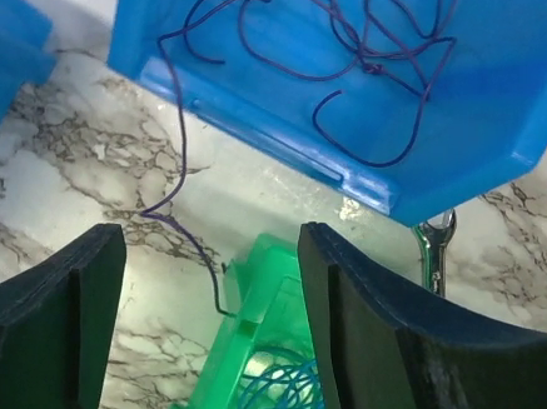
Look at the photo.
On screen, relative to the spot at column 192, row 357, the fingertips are higher.
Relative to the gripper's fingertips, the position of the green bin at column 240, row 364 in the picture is lower.
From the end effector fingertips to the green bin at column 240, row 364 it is 7.6 cm.
